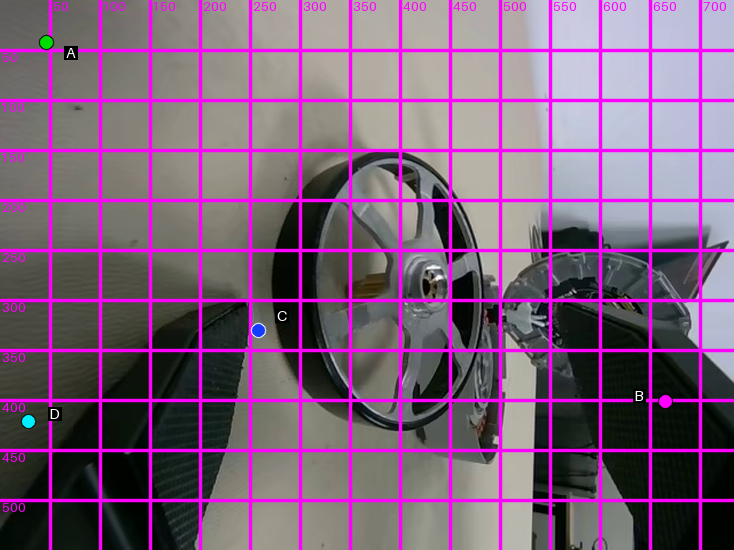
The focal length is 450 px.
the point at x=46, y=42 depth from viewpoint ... 6.5 cm.
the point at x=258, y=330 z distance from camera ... 10.5 cm.
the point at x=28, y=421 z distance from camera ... 6.3 cm.
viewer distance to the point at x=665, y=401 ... 6.5 cm.
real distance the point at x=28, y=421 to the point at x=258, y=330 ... 4.9 cm.
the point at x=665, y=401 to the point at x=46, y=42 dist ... 10.4 cm.
